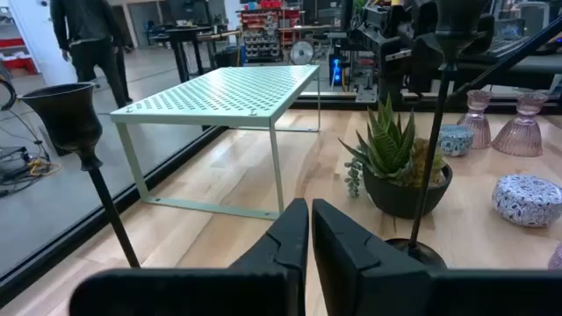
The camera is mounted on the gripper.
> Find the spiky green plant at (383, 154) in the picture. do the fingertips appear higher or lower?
lower
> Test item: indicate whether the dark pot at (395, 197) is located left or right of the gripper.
right
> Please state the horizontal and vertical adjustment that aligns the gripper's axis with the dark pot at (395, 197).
right by 122 mm, down by 101 mm
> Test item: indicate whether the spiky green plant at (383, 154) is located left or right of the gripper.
right
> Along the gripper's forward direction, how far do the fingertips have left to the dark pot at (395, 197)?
204 mm
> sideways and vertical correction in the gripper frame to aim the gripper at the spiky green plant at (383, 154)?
right by 108 mm, down by 54 mm
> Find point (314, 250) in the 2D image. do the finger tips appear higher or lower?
higher
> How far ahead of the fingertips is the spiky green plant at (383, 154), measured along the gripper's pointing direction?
224 mm
